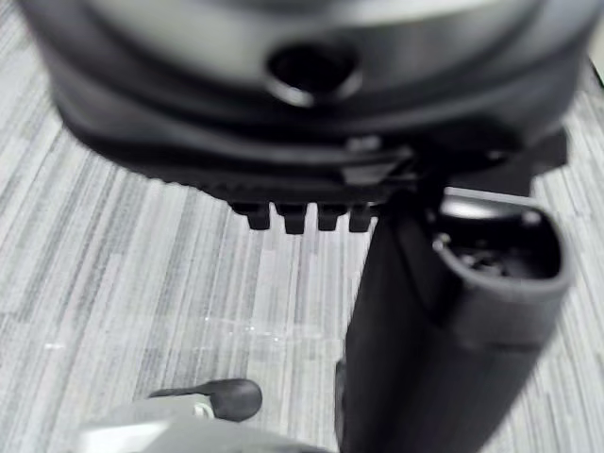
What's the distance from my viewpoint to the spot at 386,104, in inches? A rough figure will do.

2 in

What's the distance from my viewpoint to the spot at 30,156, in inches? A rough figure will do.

21 in

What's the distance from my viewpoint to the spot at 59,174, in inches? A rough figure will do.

21 in

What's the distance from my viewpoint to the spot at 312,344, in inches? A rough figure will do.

23 in

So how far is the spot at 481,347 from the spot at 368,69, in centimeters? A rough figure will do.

4 cm

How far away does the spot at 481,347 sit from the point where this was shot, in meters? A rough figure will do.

0.04 m

